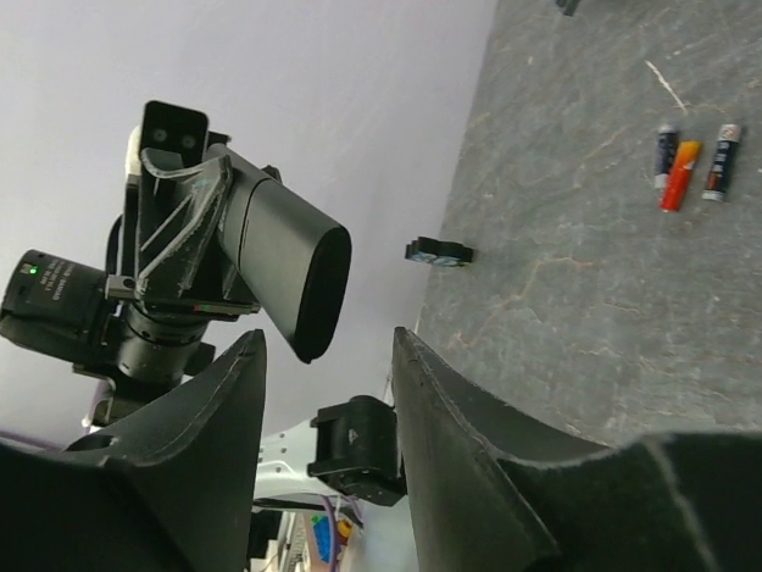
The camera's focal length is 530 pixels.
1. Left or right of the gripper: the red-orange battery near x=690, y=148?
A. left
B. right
B
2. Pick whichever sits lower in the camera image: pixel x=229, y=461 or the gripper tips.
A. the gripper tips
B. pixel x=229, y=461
B
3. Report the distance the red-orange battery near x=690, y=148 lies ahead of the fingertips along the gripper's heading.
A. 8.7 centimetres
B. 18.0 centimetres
B
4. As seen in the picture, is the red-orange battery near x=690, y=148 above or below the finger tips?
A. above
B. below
A
